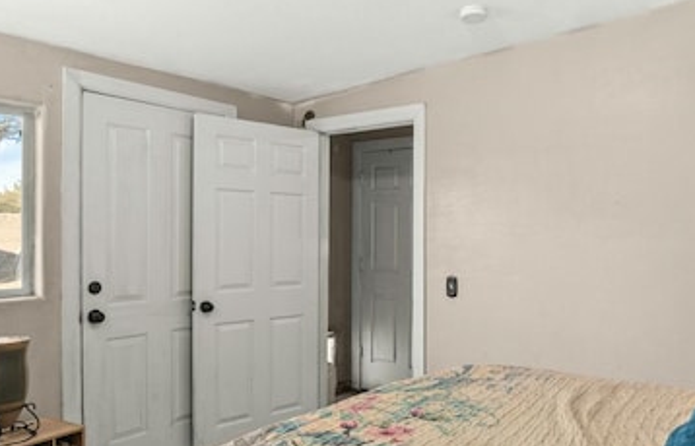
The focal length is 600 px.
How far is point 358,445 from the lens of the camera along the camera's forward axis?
154 centimetres

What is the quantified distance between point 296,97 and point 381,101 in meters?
0.64

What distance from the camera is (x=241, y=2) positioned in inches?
104

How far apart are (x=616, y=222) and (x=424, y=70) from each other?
142 cm

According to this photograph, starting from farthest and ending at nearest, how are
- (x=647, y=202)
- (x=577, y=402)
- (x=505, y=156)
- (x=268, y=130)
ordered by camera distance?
(x=268, y=130) > (x=505, y=156) > (x=647, y=202) > (x=577, y=402)

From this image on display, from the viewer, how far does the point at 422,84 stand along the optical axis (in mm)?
3456

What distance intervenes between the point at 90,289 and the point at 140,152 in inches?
28.8

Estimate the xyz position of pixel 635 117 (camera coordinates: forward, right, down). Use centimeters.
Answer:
(267, 137, -51)

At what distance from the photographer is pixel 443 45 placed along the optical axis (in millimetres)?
3101

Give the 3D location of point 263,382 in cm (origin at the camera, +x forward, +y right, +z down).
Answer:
(366, -47, 95)

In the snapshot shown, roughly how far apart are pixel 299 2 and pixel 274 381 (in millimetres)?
2180

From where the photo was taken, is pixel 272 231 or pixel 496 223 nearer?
pixel 496 223

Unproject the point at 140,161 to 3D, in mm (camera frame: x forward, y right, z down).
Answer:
(3322, -1028, -311)

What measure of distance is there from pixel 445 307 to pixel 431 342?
223 mm

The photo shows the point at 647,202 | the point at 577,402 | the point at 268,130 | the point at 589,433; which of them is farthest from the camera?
the point at 268,130

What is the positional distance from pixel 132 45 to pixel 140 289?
1209 mm

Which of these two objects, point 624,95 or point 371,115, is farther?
point 371,115

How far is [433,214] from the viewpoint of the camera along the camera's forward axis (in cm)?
342

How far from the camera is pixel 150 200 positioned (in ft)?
11.0

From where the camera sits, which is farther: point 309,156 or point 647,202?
point 309,156

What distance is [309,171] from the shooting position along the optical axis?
390cm

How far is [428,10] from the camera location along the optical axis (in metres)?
2.70

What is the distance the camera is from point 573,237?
2.85m
